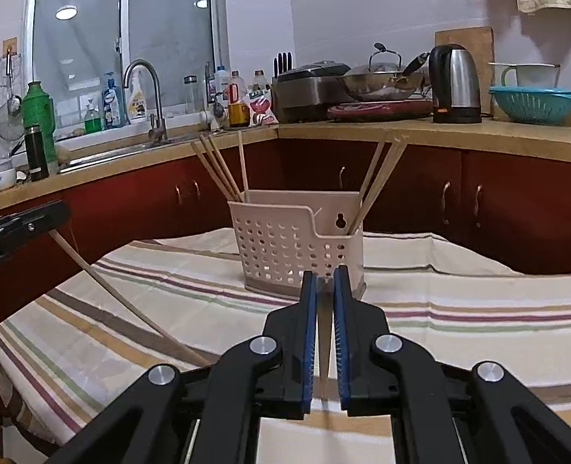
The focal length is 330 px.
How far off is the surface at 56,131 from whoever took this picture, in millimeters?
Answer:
1245 millimeters
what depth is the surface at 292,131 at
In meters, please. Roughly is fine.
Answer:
1.10 meters
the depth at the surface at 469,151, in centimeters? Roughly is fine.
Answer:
62 centimeters
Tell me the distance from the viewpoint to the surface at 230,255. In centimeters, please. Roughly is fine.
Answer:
65 centimeters
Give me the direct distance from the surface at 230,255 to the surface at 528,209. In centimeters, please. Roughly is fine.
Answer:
62 centimeters
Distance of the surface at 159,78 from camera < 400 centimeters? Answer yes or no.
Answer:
Yes
